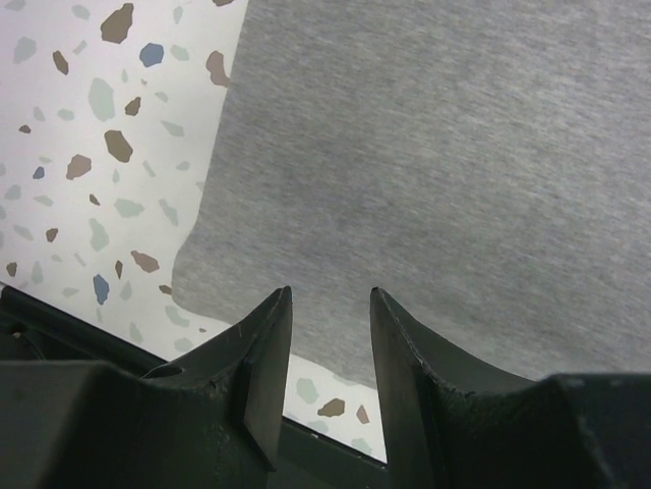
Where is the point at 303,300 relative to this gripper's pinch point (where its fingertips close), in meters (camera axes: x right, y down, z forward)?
(-0.017, 0.012, 0.091)

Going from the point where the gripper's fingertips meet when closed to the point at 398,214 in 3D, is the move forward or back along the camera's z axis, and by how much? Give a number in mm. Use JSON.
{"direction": "forward", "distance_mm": 66}

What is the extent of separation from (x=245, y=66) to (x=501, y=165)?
144 millimetres

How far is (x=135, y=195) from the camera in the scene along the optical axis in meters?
0.248

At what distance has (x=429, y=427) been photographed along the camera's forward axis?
0.060 m

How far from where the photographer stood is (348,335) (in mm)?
240

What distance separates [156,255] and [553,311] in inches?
9.31

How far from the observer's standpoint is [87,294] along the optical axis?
0.275m

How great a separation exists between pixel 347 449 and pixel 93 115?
26.4 centimetres

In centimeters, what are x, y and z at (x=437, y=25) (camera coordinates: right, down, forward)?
(5.0, -10.7, 19.0)

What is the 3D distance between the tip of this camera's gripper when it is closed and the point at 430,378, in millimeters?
82

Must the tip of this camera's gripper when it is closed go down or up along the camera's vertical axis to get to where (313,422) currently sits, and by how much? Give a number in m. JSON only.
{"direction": "down", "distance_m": 0.095}

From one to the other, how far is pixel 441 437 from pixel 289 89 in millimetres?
196

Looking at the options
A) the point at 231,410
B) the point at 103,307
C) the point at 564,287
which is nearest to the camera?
the point at 231,410

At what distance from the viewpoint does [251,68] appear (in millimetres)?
213

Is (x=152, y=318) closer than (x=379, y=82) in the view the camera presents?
No

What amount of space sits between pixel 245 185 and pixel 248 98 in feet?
0.157

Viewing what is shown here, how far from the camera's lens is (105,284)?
0.270 meters

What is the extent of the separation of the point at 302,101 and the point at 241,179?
0.056 m

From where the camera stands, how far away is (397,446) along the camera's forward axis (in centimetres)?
9.0

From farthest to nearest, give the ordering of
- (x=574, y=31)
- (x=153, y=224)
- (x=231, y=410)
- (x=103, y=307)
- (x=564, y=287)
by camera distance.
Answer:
(x=103, y=307)
(x=153, y=224)
(x=564, y=287)
(x=574, y=31)
(x=231, y=410)

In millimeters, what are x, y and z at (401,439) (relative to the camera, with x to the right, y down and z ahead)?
(14, 40, 85)

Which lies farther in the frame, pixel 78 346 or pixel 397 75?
pixel 78 346

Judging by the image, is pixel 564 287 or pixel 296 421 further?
pixel 296 421

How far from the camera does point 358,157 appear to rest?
0.699ft

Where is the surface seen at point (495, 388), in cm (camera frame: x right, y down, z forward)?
(2.6, 2.2, 6.4)

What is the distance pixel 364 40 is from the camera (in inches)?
7.80
